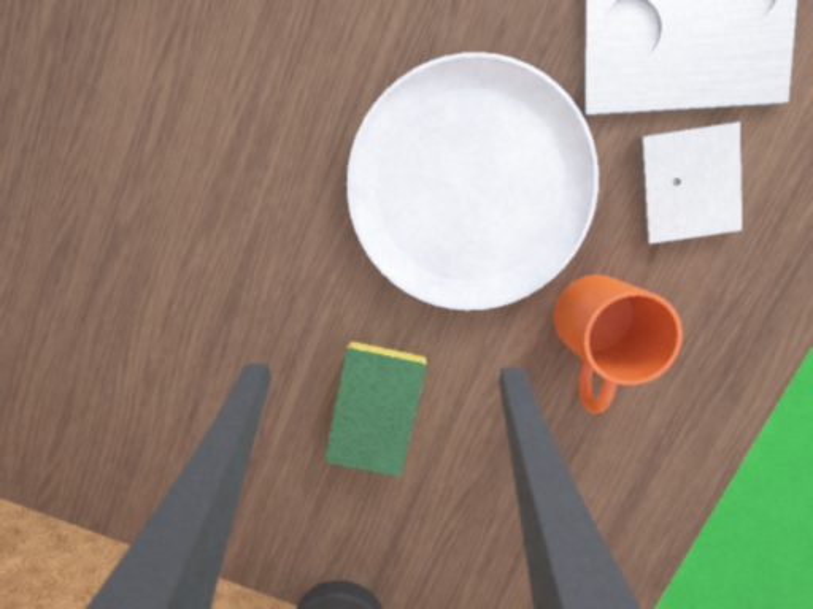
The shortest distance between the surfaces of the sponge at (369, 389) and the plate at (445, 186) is 2.0in.
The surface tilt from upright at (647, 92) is 90°.
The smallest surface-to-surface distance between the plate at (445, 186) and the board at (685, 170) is 1.6in.
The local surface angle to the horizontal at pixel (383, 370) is 0°.
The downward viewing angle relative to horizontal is 79°.
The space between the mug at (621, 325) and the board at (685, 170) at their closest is 1.5in.
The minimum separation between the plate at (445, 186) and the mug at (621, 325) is 0.8in.
